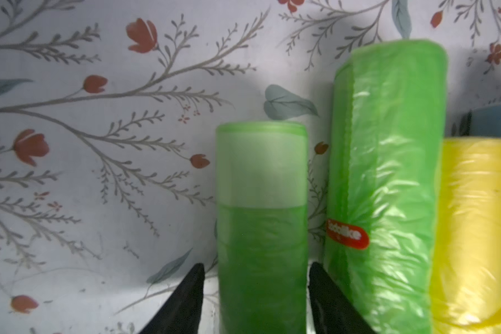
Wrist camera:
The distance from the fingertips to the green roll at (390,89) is 9.6 centimetres.
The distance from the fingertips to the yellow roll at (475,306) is 9.7 centimetres.
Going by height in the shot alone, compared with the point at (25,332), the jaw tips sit higher.
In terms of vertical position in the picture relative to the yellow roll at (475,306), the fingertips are further up.
